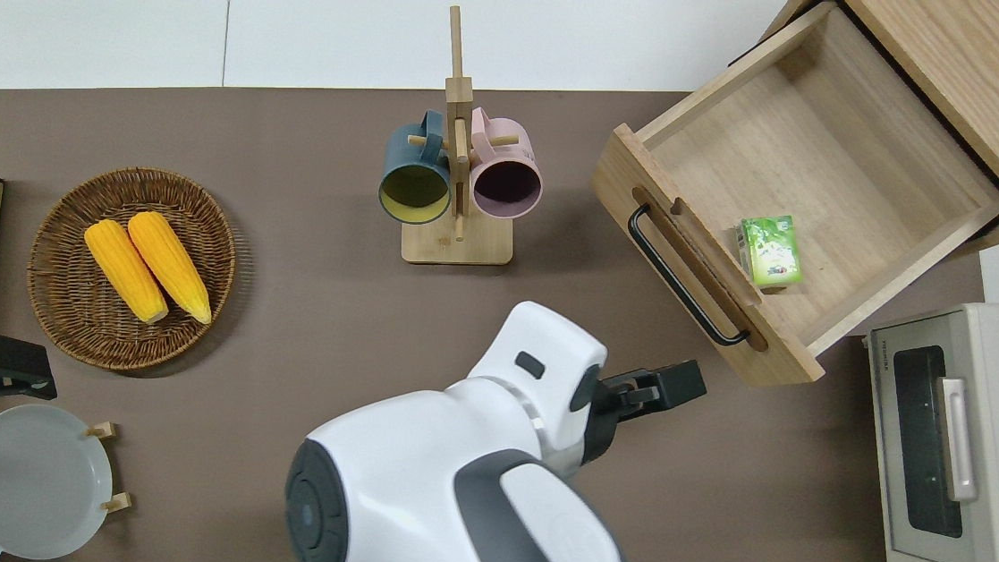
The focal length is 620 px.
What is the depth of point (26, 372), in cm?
45.6
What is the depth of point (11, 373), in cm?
44.8
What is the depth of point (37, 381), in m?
0.473
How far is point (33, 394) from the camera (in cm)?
49.5
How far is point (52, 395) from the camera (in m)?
0.516
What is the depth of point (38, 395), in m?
0.502
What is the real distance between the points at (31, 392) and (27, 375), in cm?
4.1
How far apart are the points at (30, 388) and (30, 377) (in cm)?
2.3
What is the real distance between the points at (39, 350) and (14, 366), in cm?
3.5
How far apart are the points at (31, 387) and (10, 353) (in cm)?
4.4
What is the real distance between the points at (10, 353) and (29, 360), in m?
0.025
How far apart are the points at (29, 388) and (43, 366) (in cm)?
2.3
